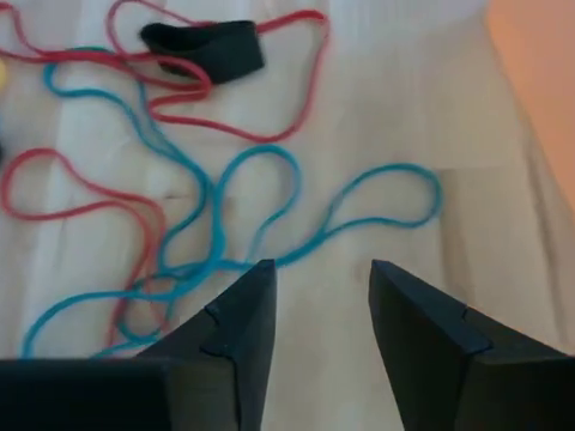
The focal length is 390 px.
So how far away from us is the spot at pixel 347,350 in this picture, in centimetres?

15.5

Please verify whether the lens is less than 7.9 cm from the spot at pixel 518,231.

No.

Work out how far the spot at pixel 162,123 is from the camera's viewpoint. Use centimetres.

18.8

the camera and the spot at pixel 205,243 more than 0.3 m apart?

No.

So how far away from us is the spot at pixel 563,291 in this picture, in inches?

6.2

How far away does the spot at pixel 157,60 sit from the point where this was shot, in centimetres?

18.1

